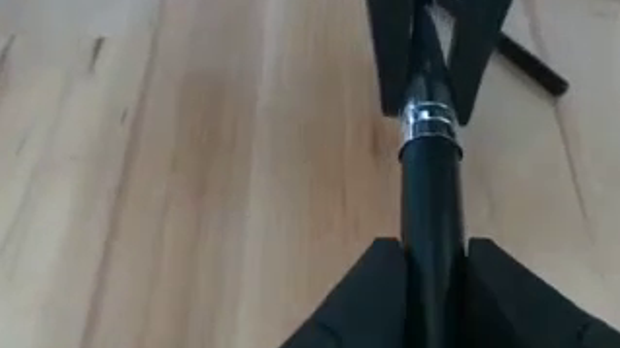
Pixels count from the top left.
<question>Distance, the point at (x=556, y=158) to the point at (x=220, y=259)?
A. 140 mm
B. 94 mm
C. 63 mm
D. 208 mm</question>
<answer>B. 94 mm</answer>
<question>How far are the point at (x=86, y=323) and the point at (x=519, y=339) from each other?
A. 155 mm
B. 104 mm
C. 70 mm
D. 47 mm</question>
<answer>B. 104 mm</answer>
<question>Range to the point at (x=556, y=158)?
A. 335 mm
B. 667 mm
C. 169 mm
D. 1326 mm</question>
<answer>C. 169 mm</answer>
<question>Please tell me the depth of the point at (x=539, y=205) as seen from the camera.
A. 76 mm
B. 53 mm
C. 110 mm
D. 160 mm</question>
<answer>D. 160 mm</answer>
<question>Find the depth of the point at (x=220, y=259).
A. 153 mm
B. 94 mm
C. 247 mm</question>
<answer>A. 153 mm</answer>
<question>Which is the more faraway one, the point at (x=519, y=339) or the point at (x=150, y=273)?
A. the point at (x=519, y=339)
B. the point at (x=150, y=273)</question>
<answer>B. the point at (x=150, y=273)</answer>
